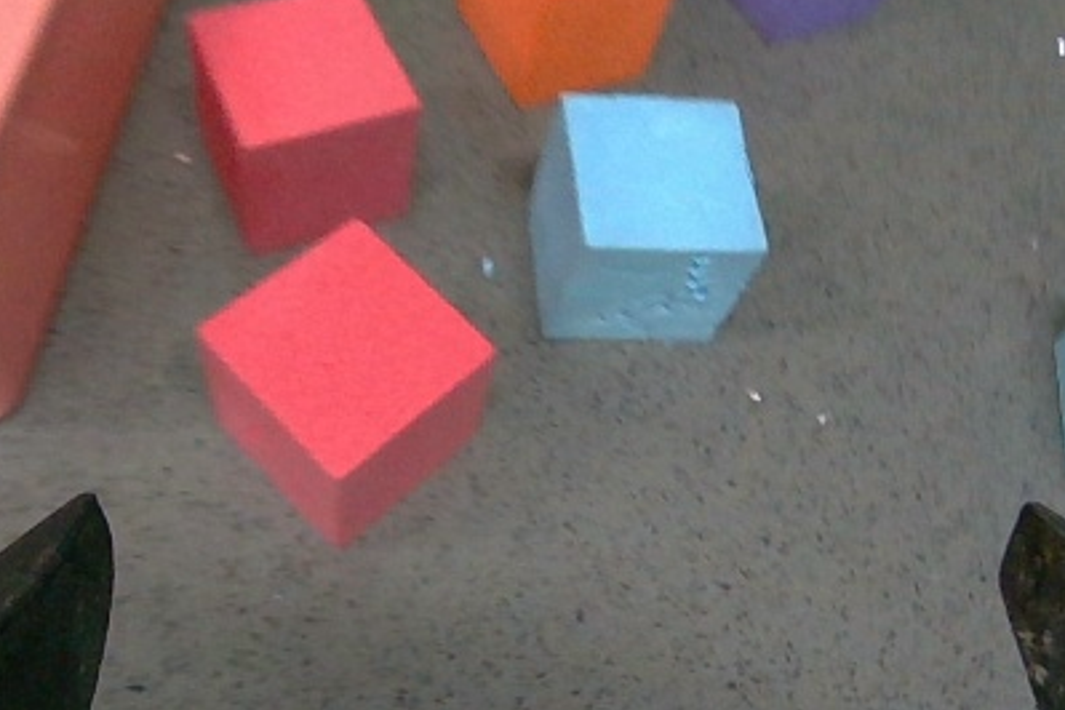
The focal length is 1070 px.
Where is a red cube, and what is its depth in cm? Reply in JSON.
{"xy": [348, 377], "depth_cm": 28.3}
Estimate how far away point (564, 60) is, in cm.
40.3
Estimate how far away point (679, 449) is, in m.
0.348
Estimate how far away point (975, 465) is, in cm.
35.8
